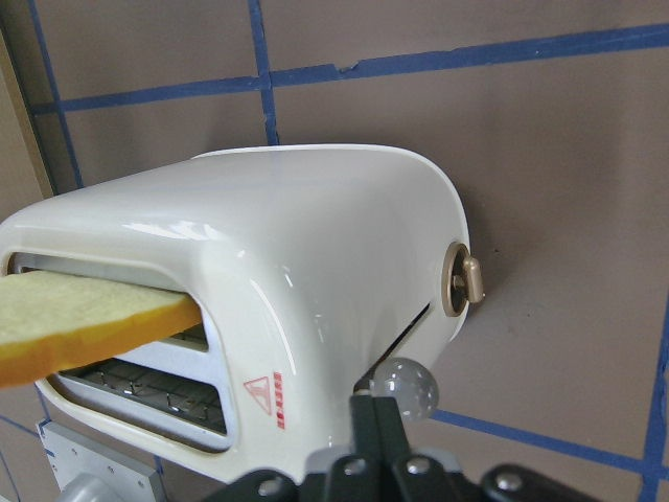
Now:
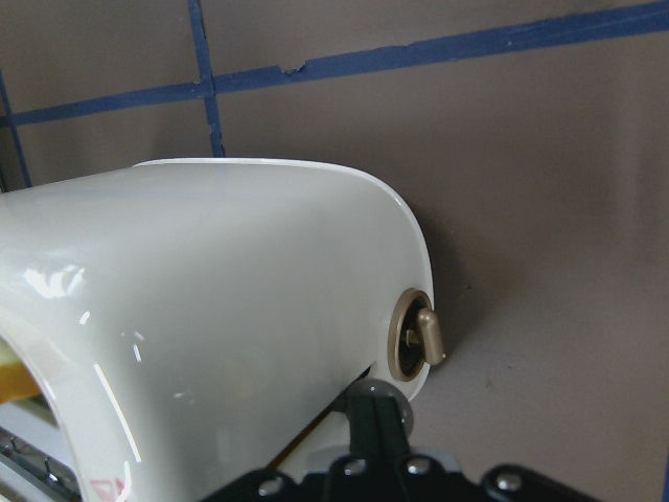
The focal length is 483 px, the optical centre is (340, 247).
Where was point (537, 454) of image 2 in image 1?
[550, 384]
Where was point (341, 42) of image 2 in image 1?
[391, 46]
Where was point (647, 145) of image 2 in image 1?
[645, 135]
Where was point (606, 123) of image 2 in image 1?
[613, 118]
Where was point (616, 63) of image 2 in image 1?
[622, 70]
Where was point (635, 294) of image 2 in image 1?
[632, 252]
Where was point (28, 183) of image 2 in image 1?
[76, 165]
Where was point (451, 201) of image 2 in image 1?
[483, 179]
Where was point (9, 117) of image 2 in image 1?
[57, 103]
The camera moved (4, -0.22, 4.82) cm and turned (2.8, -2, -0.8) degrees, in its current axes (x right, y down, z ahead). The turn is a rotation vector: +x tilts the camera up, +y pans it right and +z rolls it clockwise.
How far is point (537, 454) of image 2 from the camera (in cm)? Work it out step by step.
Match in image 1: (550, 384)
Lens distortion: small
With the camera's turn undone = (550, 384) rotated by (-2.8, 2, 0.8) degrees = (572, 415)
Disparity in y = 415 − 454 = -39 px
Pixels from centre = 415 − 247 = 168 px
Depth = (focal length × move down − pixels from centre × move ahead) ÷ disparity = (483 × (-0.22) − 168 × 4.82) ÷ (-39) = (-106.26 − 809.76) ÷ (-39) = -916.02 ÷ (-39) = 23.5 cm
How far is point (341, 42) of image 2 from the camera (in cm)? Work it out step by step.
Match in image 1: (391, 46)
Lens distortion: small
With the camera's turn undone = (391, 46) rotated by (-2.8, 2, 0.8) degrees = (410, 73)
Disparity in x = 410 − 341 = 69 px
Pixels from centre = 410 − 340 = 70 px
Depth = (focal length × move right − pixels from centre × move ahead) ÷ disparity = (483 × 4 − 70 × 4.82) ÷ 69 = (1932 − 337.4) ÷ 69 = 1594.6 ÷ 69 = 23.1 cm
